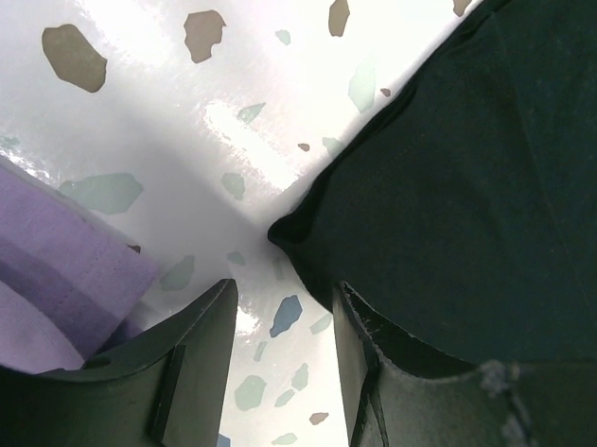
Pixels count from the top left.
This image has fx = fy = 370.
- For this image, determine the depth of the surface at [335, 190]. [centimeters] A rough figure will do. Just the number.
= 16
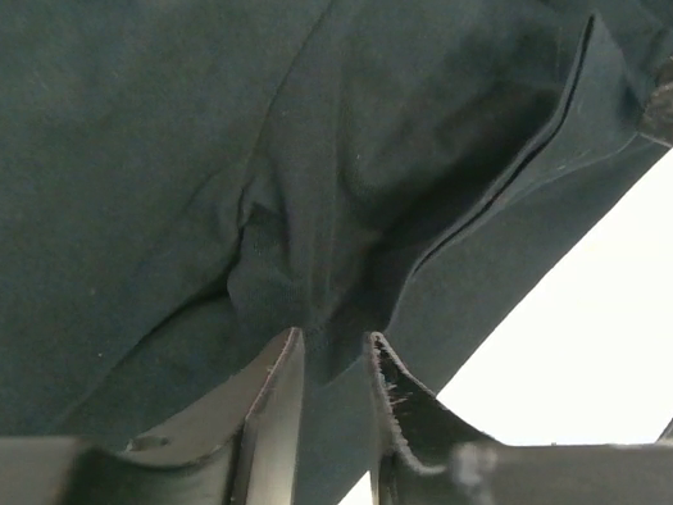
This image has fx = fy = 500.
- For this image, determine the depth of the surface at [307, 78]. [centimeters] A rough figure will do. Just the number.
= 18
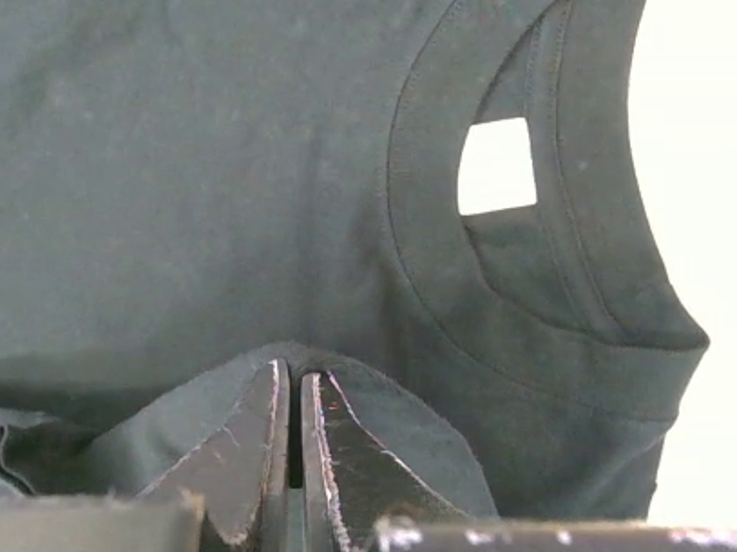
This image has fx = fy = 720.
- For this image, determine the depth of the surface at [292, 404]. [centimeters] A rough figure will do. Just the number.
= 14
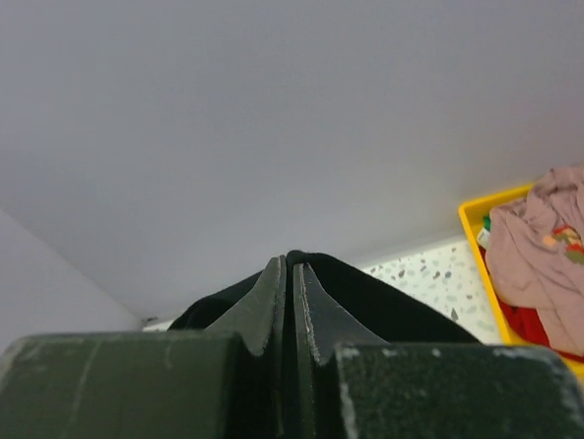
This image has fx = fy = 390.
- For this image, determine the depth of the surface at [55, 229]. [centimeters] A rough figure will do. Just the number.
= 92
